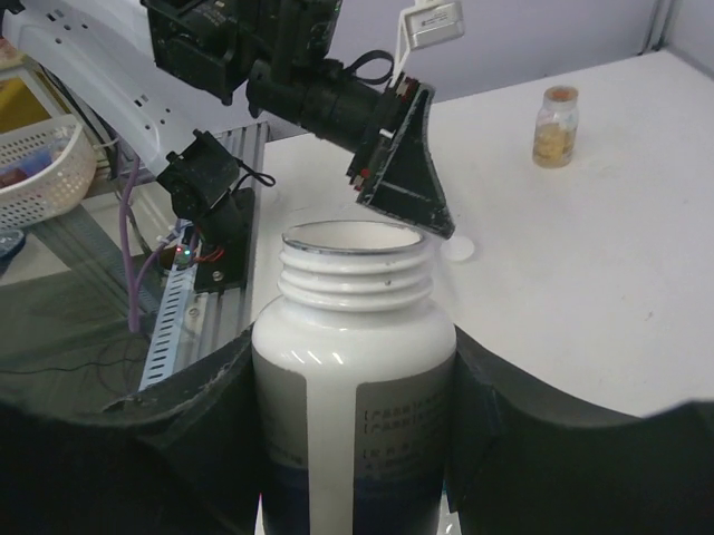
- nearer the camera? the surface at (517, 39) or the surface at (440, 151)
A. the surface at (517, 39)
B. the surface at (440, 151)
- B
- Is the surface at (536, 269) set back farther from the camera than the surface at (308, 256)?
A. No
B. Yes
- B
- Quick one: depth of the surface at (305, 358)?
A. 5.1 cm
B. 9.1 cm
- B
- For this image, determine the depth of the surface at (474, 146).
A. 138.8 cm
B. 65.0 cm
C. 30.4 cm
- B
